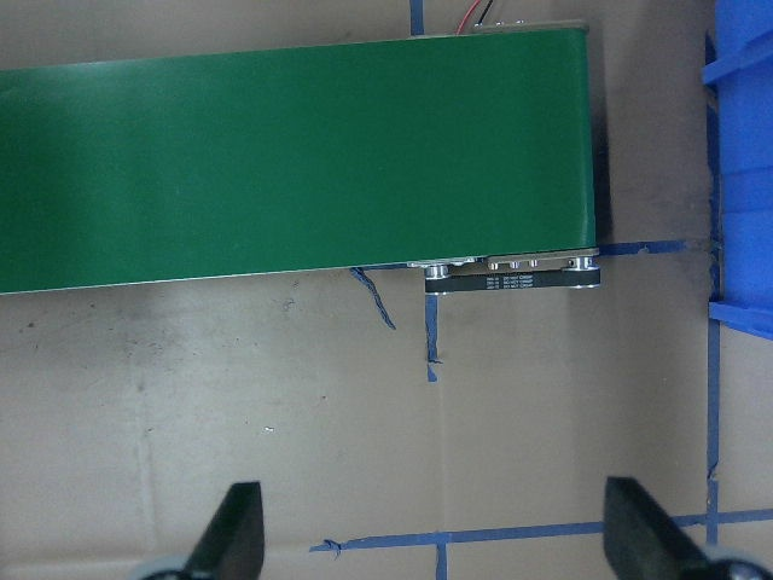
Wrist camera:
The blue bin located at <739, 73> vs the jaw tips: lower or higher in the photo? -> The blue bin located at <739, 73> is higher in the photo.
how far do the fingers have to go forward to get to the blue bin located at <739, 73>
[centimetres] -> 27.8 cm from the fingertips.
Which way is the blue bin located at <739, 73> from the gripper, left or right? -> I'm going with right.
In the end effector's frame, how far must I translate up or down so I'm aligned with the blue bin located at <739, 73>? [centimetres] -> Go 19.0 cm up.
